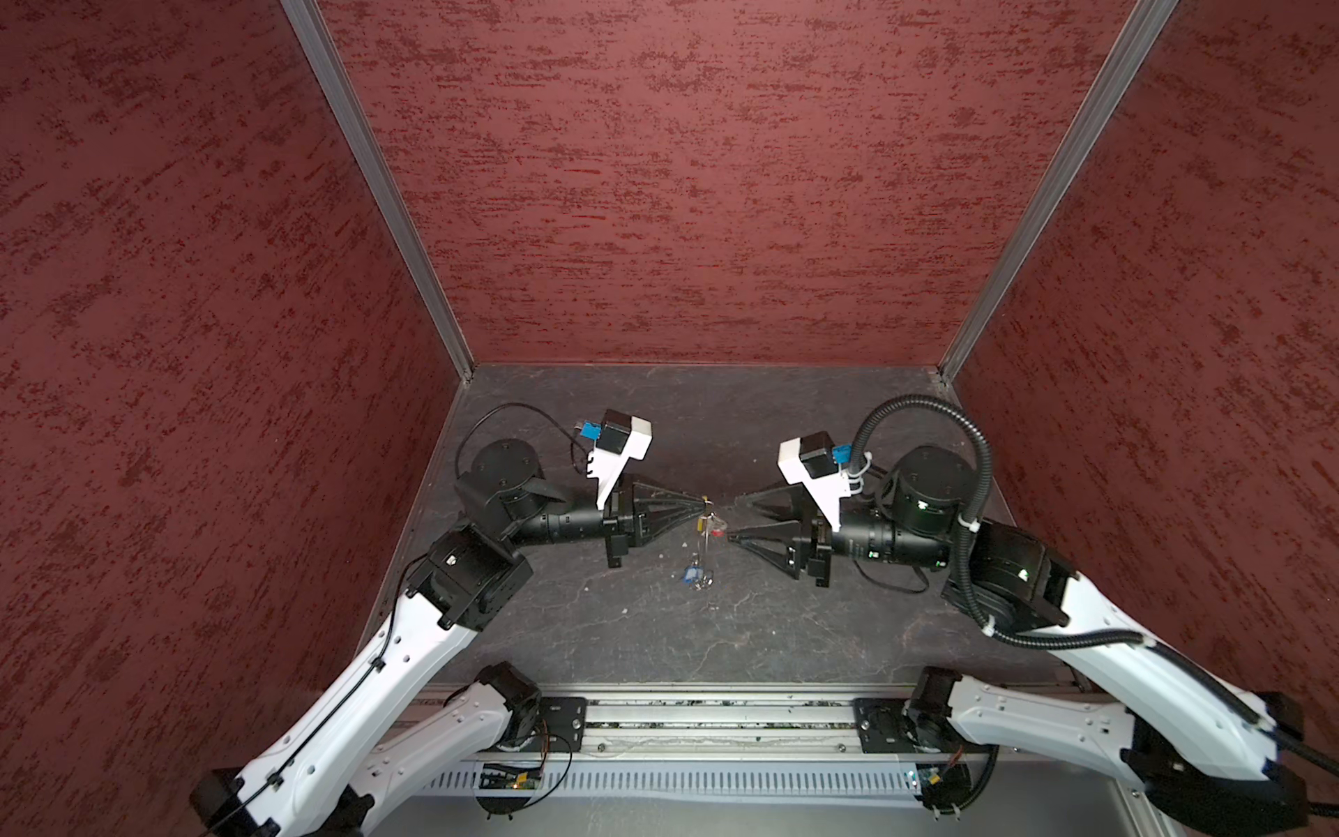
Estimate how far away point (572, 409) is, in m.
1.16
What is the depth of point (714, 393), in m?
1.20
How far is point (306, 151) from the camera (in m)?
0.75
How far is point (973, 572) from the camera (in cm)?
43.6
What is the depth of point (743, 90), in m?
0.79
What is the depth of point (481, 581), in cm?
44.9
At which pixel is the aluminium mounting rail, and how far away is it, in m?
(626, 727), 0.767 m
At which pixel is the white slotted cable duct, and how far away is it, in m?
(436, 785), 0.556 m
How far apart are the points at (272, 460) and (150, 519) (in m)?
0.16
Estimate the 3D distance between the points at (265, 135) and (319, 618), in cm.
69.5
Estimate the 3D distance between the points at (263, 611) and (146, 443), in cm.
27.5
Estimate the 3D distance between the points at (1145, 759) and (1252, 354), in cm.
48.6
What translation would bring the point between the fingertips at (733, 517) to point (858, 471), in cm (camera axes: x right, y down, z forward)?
10.3, -5.9, -8.5
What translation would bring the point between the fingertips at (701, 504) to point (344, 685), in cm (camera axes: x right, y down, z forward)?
-29.6, 12.7, -11.8
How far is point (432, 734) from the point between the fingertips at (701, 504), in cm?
38.8
